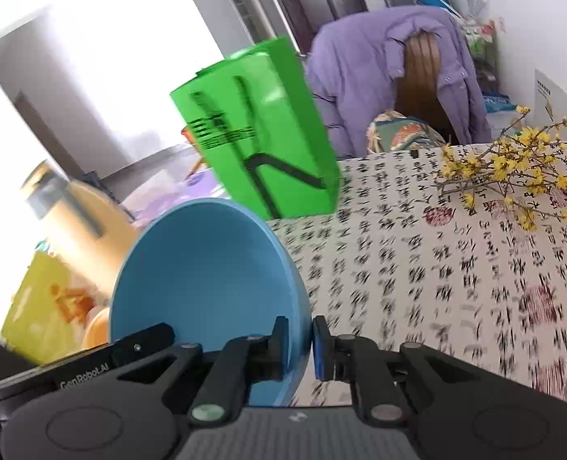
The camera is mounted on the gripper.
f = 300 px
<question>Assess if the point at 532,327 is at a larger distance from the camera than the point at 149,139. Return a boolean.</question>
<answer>False</answer>
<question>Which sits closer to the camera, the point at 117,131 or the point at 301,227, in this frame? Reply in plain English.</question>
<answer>Pretty sure it's the point at 301,227.</answer>
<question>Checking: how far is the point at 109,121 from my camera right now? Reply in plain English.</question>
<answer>Its depth is about 2962 mm.</answer>
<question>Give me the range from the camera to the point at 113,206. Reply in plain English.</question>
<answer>Approximately 481 mm.</answer>
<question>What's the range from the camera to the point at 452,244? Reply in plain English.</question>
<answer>Approximately 356 mm.</answer>
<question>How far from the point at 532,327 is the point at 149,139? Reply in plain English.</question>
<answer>It comes to 3559 mm.</answer>
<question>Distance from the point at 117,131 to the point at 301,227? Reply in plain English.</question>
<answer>Best guess: 3462 mm.</answer>
